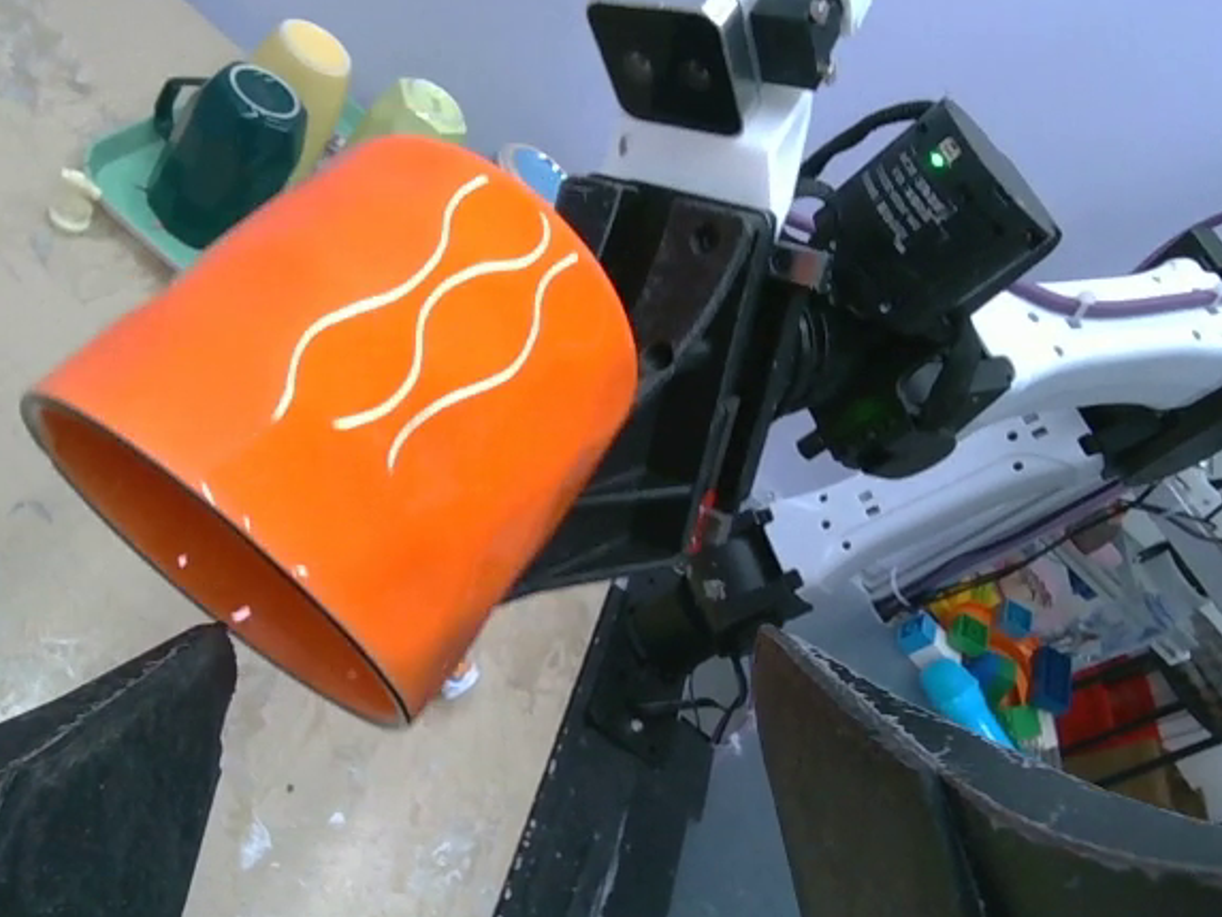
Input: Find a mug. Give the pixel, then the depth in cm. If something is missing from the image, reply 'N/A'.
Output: (370, 380), 13.8 centimeters
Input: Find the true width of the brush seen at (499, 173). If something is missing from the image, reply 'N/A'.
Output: N/A
